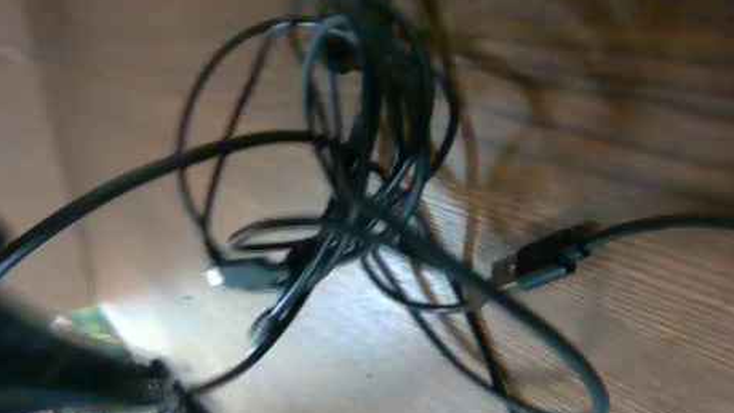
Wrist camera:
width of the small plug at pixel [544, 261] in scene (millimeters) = 14
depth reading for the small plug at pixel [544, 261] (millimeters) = 161
